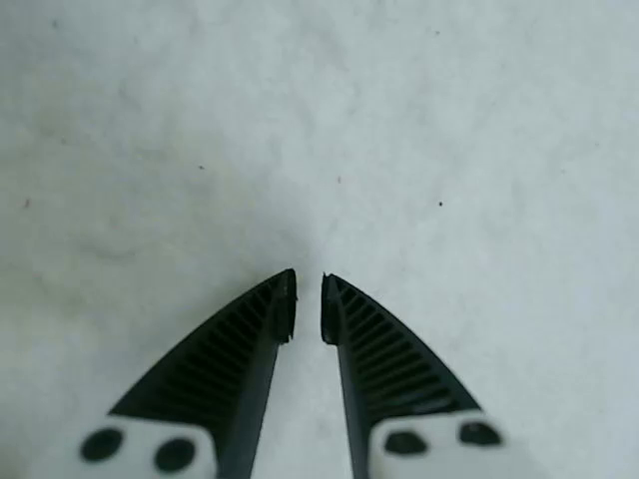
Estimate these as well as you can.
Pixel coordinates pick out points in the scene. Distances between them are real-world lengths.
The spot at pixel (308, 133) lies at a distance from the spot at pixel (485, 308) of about 3 inches.
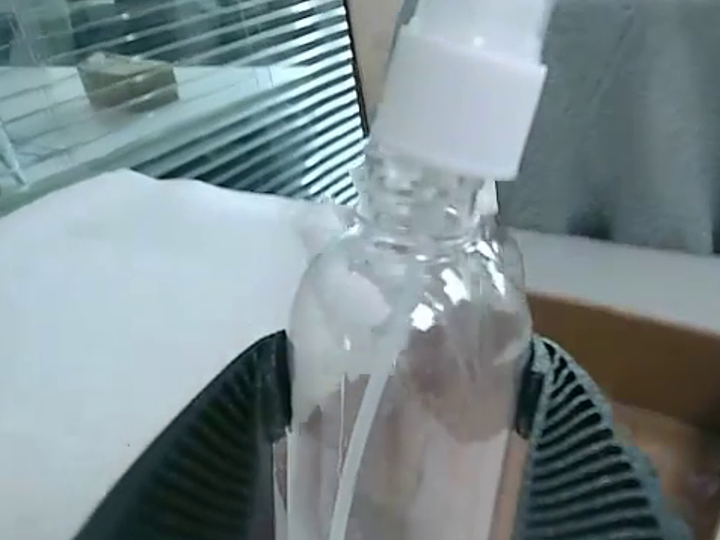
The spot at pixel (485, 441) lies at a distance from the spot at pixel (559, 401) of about 1 inch.
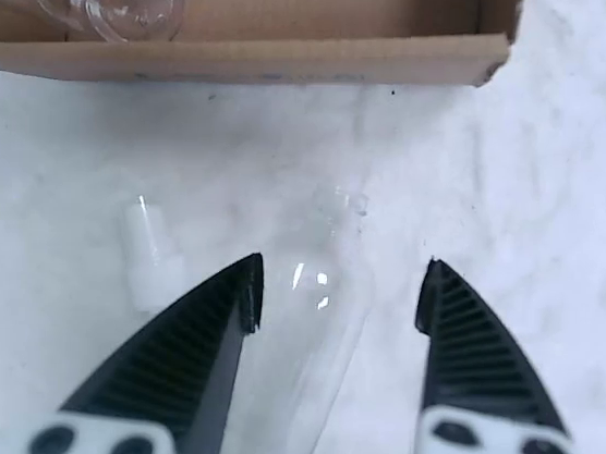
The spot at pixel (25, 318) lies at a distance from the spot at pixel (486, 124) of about 8 inches.
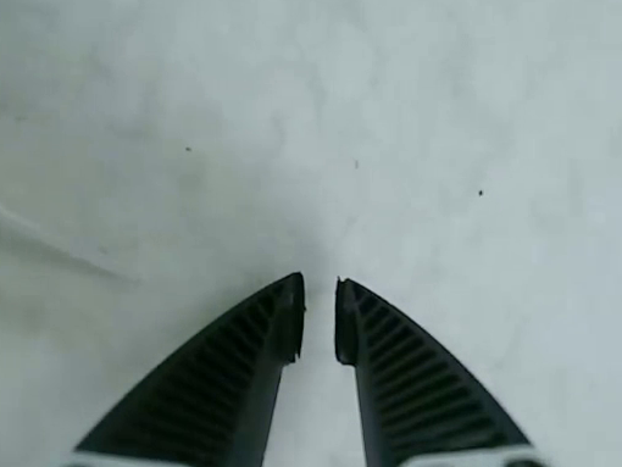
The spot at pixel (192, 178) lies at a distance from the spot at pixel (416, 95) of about 2 inches.
